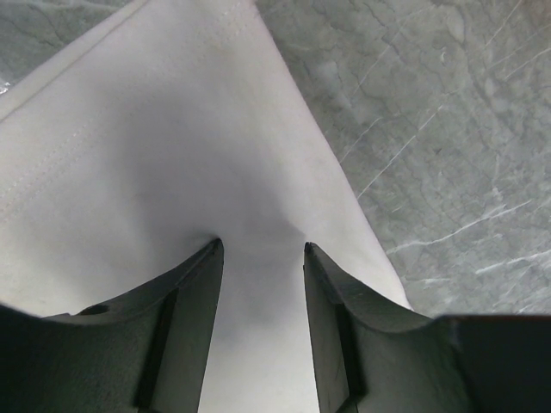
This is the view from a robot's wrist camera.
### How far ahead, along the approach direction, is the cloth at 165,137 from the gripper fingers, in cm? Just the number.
2.3

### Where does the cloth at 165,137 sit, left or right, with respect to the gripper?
left

